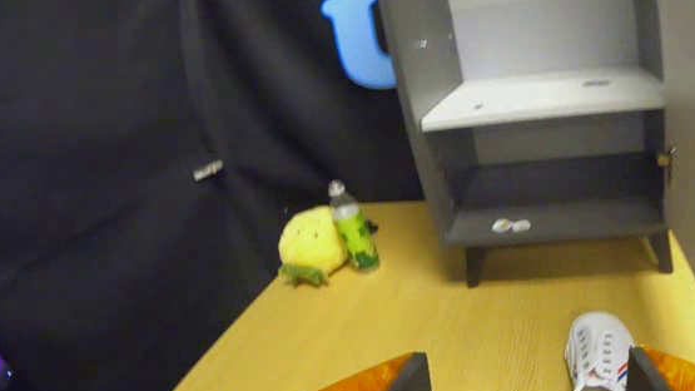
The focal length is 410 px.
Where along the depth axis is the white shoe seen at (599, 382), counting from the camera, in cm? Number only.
33.4
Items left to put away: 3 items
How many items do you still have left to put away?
3 items
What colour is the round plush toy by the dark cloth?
Yellow
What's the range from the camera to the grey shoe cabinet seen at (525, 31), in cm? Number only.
65.4
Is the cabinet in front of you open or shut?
Open
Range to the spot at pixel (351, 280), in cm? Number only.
81.3
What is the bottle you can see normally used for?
Holding a drink
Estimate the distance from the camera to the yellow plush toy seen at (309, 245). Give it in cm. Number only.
83.4
